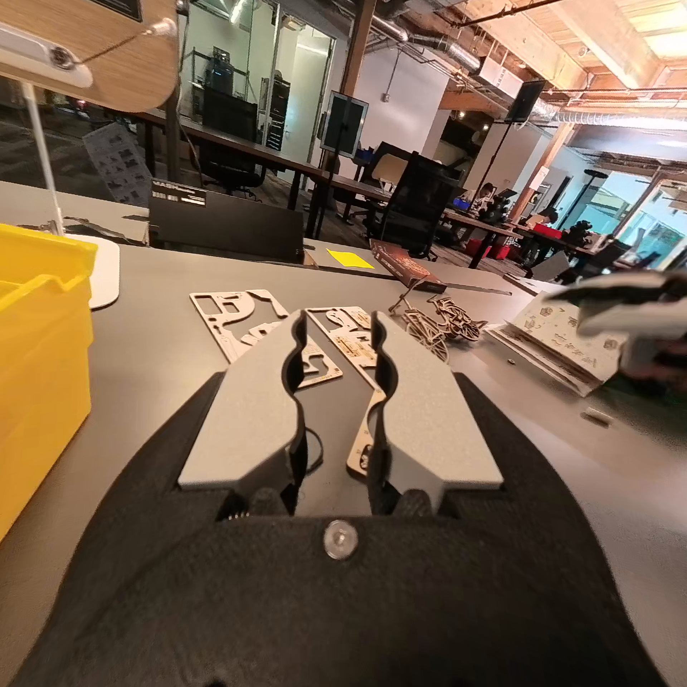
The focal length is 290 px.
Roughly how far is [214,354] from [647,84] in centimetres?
748.0

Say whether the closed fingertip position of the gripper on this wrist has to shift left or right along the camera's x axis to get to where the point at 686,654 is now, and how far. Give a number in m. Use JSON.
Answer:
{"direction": "right", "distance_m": 0.192}

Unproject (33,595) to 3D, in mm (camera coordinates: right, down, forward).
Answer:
(-118, 96, 110)

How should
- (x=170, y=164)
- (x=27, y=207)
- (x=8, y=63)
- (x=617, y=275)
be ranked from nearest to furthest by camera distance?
1. (x=8, y=63)
2. (x=617, y=275)
3. (x=27, y=207)
4. (x=170, y=164)

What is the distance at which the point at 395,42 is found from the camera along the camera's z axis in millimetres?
4466

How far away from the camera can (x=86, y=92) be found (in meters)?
0.221

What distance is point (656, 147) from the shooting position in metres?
4.866

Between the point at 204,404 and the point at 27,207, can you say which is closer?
the point at 204,404

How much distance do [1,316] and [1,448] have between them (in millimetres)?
52

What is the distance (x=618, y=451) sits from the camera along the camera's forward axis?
309mm

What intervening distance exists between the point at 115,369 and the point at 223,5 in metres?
6.721

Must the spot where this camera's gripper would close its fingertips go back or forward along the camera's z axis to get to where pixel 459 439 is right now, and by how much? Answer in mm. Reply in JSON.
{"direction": "back", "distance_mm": 80}

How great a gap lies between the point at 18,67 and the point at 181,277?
0.593ft

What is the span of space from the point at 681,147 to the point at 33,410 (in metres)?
7.873

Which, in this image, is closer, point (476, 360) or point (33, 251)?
point (33, 251)

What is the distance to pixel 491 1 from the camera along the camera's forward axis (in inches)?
152.11

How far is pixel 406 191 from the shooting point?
2055 millimetres

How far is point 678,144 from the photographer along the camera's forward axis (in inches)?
183.04

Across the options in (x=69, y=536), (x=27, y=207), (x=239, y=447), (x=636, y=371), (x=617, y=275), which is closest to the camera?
(x=239, y=447)

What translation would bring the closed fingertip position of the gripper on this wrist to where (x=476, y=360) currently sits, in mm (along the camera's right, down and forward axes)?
(178, 37, 235)

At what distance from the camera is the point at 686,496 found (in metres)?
0.279

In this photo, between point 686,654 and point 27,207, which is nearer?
point 686,654

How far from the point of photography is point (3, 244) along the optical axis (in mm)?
125

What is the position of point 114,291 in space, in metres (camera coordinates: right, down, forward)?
(-0.216, -0.049, 0.272)

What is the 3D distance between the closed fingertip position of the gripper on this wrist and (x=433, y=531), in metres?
0.113

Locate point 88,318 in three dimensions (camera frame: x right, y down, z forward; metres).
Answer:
(-0.125, -0.012, 0.141)

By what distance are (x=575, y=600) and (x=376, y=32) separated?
21.692ft
